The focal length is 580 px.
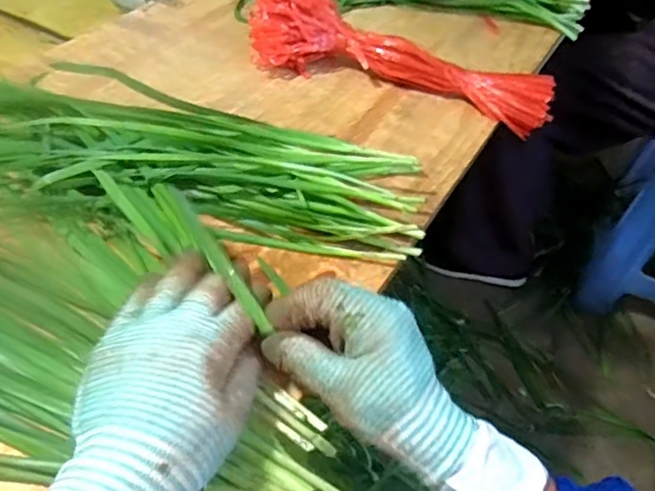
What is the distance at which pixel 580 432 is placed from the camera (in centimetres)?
102.9

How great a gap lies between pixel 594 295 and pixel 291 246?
0.985 m

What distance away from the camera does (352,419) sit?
0.308 metres

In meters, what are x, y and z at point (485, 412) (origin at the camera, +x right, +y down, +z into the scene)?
(0.294, 0.310, 1.060)

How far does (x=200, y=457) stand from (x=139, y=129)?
305 mm

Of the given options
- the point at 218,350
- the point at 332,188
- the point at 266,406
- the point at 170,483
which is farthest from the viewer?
the point at 332,188

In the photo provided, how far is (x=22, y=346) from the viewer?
353 mm

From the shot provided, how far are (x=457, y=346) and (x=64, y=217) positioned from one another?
87.3 centimetres

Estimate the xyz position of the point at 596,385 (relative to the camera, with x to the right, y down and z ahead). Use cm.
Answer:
(52.4, 27.4, 111.3)

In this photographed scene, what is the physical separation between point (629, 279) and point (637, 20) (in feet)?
1.663

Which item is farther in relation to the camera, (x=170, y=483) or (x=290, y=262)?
(x=290, y=262)

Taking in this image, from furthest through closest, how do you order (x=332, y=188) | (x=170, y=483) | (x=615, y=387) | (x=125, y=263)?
(x=615, y=387)
(x=332, y=188)
(x=125, y=263)
(x=170, y=483)

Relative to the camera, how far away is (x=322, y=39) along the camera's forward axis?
0.604 meters

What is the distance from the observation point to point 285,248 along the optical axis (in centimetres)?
43.6

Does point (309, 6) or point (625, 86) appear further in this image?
point (625, 86)

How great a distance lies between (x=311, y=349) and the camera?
0.318 meters

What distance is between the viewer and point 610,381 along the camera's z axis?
3.699ft

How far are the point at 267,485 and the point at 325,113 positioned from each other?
0.374 meters

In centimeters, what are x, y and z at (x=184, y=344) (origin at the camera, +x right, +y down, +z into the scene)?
(-7.3, 5.0, 29.2)

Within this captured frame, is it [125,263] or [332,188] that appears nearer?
[125,263]

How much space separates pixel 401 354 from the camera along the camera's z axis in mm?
311

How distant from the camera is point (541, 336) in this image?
120.1cm

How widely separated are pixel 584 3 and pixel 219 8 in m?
0.450
